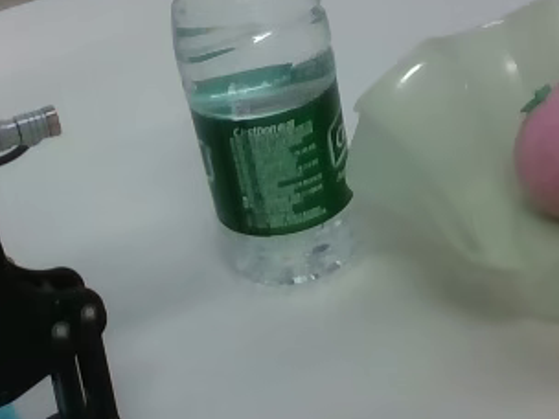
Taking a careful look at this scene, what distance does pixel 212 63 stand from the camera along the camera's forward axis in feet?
1.34

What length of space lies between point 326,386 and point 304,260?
0.211ft

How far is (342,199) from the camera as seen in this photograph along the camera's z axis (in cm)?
44.5

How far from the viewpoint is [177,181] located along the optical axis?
0.55 meters

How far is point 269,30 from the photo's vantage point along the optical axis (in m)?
0.40

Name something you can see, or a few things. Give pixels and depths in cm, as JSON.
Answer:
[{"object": "bottle", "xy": [262, 65], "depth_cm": 40.6}]

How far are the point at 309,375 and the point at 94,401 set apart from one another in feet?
0.31

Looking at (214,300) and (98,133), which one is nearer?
(214,300)

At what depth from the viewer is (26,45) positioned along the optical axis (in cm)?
74.6

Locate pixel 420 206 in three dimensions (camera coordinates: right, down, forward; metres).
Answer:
(0.053, -0.001, 0.423)

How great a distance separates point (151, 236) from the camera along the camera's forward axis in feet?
1.68

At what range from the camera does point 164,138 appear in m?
0.59

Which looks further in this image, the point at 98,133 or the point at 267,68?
the point at 98,133

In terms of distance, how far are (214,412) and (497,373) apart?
10.2cm

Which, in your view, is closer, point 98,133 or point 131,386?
point 131,386

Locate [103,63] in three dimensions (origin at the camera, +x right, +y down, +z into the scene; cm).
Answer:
(-11.0, -9.2, 69.7)

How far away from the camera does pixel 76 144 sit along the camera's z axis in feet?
2.00

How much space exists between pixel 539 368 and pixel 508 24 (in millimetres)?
185
